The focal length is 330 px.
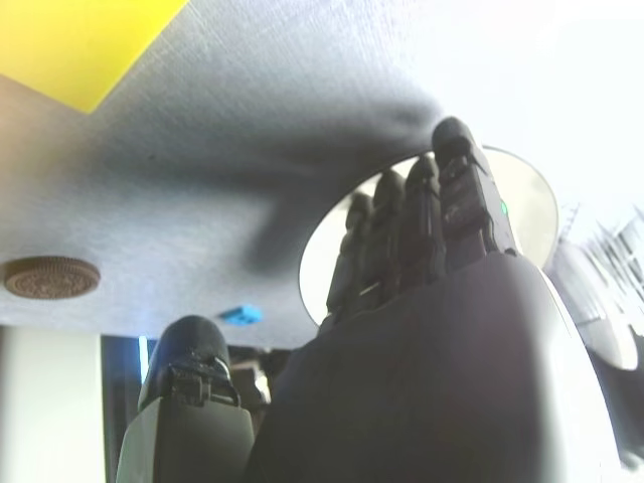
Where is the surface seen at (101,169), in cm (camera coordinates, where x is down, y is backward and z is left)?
(-3.5, -13.3, 9.8)

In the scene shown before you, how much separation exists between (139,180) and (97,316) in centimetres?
16.8

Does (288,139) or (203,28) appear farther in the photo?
(288,139)

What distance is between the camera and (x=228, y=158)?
0.150 metres

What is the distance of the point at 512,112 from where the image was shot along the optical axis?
18.2cm

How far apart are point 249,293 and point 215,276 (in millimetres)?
54

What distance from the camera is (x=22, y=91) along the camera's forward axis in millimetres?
96

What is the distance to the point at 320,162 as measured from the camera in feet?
0.564

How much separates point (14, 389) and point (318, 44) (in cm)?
56.8

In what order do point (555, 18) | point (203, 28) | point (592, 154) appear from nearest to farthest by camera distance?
point (203, 28) < point (555, 18) < point (592, 154)

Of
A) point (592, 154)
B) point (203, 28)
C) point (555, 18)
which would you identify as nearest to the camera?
point (203, 28)

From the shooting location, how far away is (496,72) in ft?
0.501

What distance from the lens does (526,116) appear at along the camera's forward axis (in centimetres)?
18.9

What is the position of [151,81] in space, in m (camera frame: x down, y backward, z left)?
(-0.058, -0.107, 0.063)

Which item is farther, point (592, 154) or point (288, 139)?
point (592, 154)

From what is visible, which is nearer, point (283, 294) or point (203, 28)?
point (203, 28)

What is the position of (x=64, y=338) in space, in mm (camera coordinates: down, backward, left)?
(119, -473, 405)

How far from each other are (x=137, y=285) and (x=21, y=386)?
363mm

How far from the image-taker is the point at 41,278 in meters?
0.178

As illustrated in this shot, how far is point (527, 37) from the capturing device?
0.140m

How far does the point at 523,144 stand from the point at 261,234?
0.181 m

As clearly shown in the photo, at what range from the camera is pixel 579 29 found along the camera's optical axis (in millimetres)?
145

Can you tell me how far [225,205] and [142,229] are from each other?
0.150 feet
